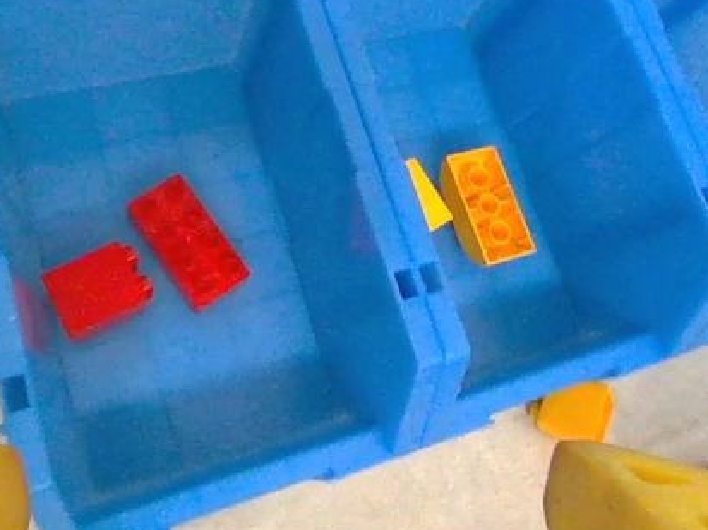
Q: A stop to keep the yellow lego near [479, 192] from being shoved away by the gripper should go on which side of the yellow lego near [479, 192], left or right, in the camera's view?
A: right
Q: If the column index for the red lego near [204, 265] were accidentally copied from the yellow lego near [479, 192], would it be too large or too small, with columns numbered left to right?
A: too large
Q: Was the camera aimed too far right to have the red lego near [204, 265] centred?
A: yes
